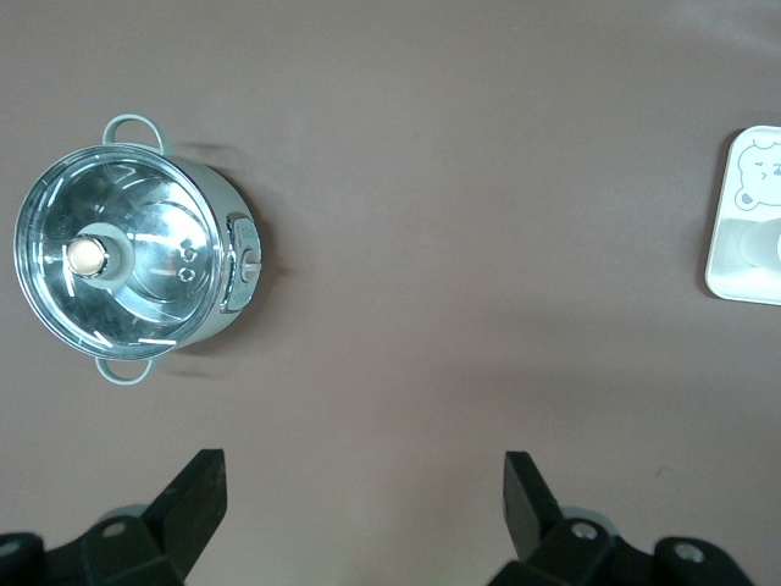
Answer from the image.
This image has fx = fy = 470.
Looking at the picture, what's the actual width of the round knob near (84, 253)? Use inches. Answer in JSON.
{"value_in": 1.6}

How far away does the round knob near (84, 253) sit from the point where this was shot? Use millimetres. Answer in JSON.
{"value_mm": 471}

